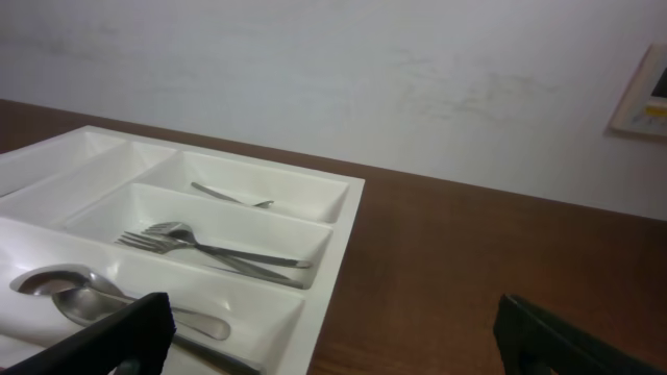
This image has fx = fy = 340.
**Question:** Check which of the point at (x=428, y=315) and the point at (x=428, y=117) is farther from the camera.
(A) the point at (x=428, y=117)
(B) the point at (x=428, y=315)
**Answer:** A

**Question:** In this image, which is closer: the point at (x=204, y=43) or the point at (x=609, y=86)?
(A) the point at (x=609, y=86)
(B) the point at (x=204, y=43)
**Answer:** A

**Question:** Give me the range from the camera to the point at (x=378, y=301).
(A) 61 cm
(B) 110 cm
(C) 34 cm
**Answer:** C

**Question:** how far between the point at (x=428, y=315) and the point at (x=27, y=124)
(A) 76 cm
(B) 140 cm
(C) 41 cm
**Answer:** A

